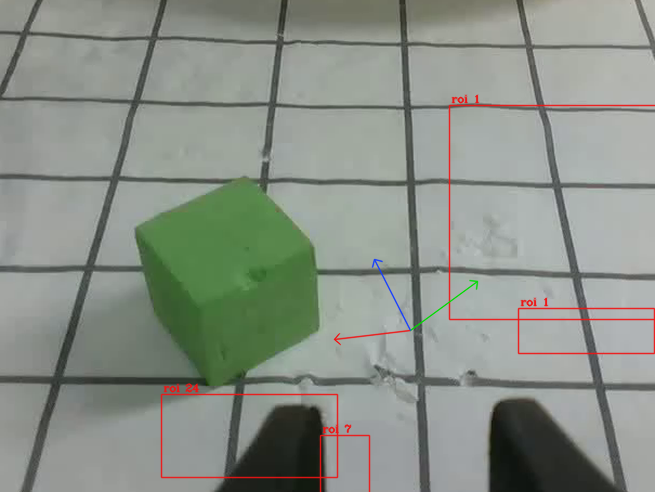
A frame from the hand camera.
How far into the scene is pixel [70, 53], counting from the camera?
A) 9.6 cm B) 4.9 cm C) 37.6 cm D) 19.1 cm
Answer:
C) 37.6 cm
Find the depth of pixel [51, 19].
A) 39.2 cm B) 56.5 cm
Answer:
A) 39.2 cm
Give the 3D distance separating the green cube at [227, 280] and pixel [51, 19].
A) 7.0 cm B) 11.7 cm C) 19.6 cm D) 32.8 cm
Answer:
C) 19.6 cm
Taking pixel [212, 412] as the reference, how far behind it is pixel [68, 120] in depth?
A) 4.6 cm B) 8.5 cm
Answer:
B) 8.5 cm
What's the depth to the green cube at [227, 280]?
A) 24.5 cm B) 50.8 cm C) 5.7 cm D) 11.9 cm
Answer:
A) 24.5 cm
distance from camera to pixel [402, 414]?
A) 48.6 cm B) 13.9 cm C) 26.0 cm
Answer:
C) 26.0 cm
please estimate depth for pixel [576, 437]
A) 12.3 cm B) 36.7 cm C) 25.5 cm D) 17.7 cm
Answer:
C) 25.5 cm
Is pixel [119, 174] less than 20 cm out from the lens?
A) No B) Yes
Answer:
A) No
